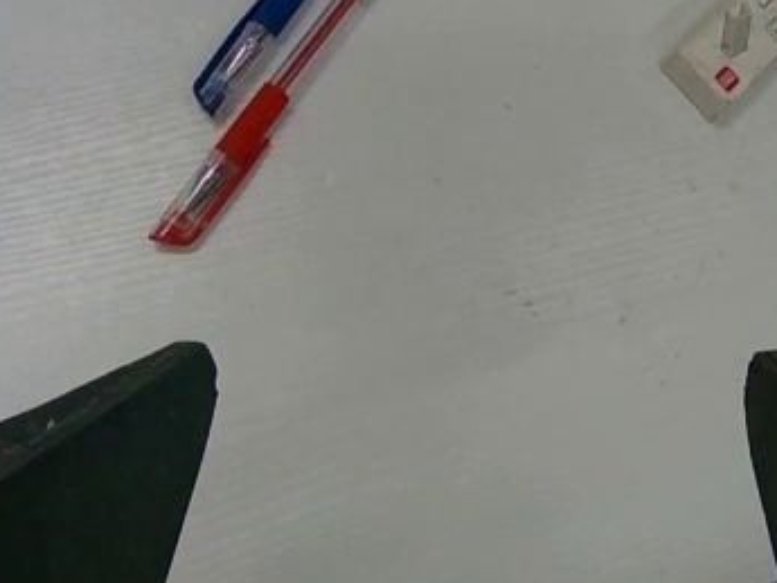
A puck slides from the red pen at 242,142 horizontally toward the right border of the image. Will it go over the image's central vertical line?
Yes.
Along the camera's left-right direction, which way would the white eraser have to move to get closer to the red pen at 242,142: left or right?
Left.
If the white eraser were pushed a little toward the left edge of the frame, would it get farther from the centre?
No.
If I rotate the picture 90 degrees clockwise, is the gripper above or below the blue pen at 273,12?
Below.
